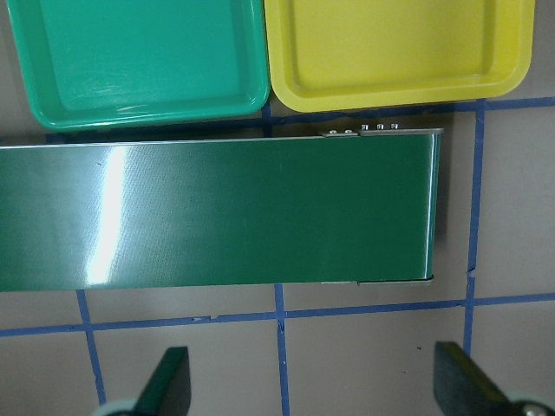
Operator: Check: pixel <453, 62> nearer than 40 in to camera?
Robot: Yes.
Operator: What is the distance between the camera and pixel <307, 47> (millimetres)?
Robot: 429 mm.
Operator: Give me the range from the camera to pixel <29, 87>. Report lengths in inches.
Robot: 16.4 in.
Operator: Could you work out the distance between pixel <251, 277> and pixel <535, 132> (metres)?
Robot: 0.357 m.
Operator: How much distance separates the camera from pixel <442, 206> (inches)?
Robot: 18.6 in.
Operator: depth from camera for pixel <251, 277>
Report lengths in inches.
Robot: 16.4 in.
